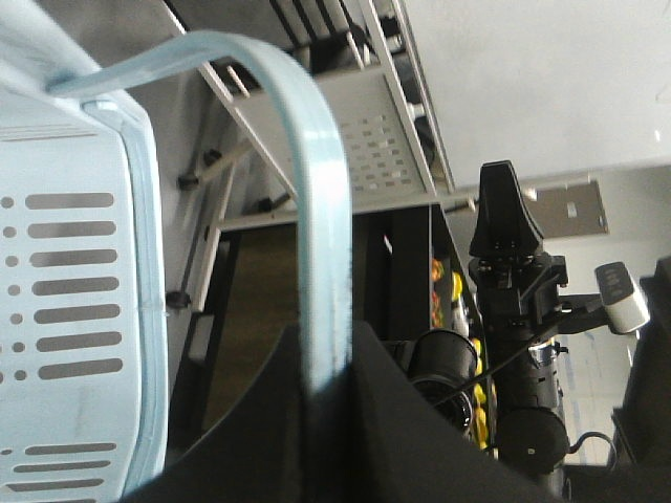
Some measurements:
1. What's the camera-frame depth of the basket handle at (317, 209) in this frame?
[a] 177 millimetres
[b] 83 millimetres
[b]
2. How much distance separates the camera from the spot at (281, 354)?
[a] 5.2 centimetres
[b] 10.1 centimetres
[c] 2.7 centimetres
[b]
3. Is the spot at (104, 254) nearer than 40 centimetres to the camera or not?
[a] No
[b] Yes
[b]
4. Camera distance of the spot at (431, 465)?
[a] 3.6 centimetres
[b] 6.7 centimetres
[b]
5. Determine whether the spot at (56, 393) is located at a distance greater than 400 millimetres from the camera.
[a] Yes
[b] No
[b]
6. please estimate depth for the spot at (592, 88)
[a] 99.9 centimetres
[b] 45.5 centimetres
[a]
